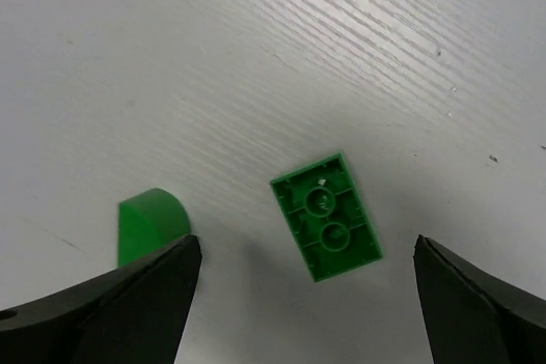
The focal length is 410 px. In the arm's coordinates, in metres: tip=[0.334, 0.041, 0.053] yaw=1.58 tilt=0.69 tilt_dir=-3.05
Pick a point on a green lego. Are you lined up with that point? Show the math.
Green lego: pixel (326, 217)
Spot straight below the gripper: (311, 229)
Error right in the image: about 0.006 m
Error up in the image: about 0.005 m
Image right, in the arm's axes = (cos(yaw), sin(yaw)) = (cos(1.58), sin(1.58)) = (-0.009, 1.000)
Image up, in the arm's axes = (-sin(yaw), cos(yaw)) = (-1.000, -0.009)
Move = error right * image right + error up * image up = 0.006 * (-0.009, 1.000) + 0.005 * (-1.000, -0.009) = (-0.005, 0.006) m
New position = tip + move = (0.334, 0.041) + (-0.005, 0.006) = (0.329, 0.047) m
Length of the move = sqrt((-0.005)^2 + 0.006^2) = 0.008 m
Lined up (within 0.02 m)? 0.008 < 0.02, so yes
